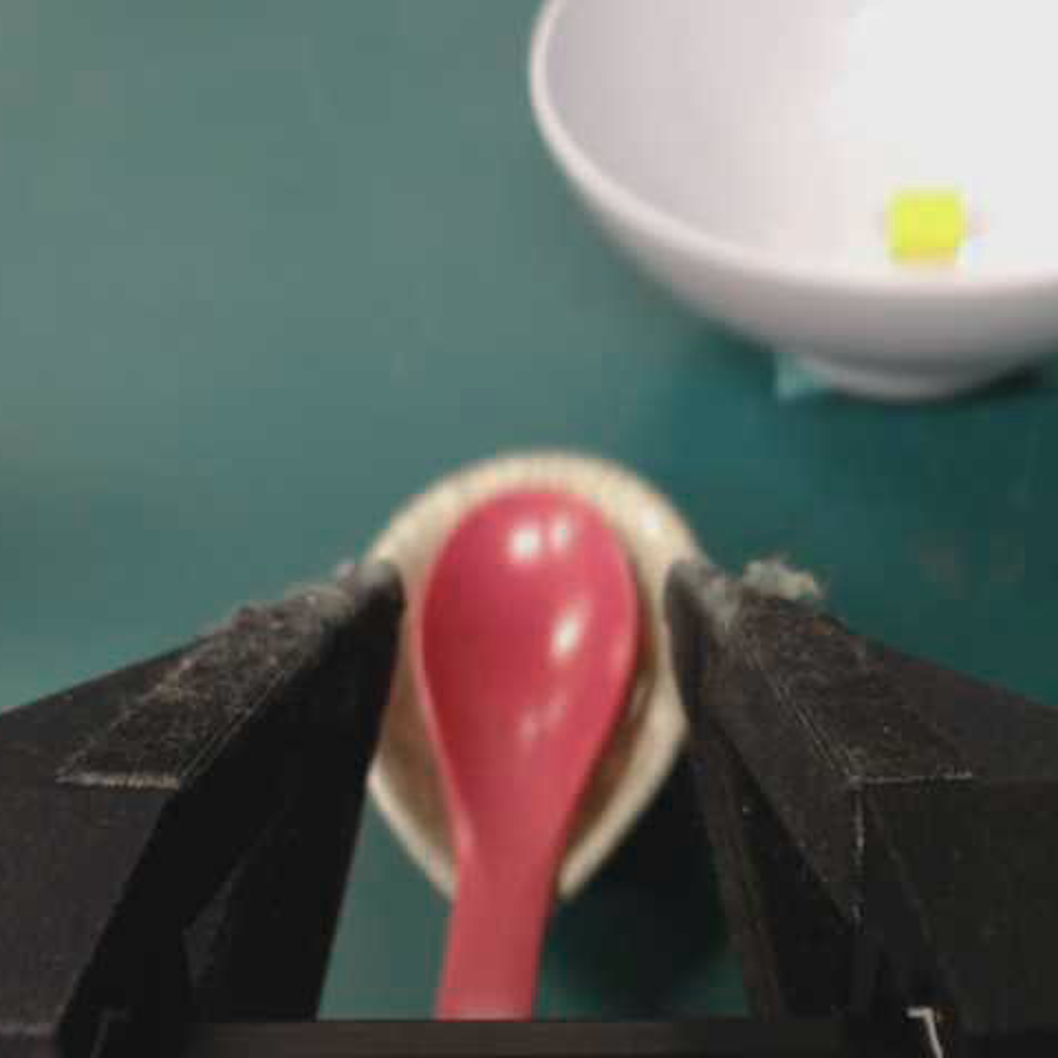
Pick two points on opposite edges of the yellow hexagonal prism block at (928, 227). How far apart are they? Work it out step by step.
Actual span ≈ 1.7 cm
Edge pixels: (887, 227), (968, 227)
Apparent span = 968 - 887 = 81 px
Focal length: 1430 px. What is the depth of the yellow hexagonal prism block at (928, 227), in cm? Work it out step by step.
Distance = focal length * actual span / apparent span = 1430 * 1.7 / 81 = 30.0 cm
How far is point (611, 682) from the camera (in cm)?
24.4
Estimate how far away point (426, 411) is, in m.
0.325
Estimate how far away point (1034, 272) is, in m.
0.231
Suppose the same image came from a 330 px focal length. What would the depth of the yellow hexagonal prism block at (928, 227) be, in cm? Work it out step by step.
Distance = focal length * actual span / apparent span = 330 * 1.7 / 81 = 6.9 cm
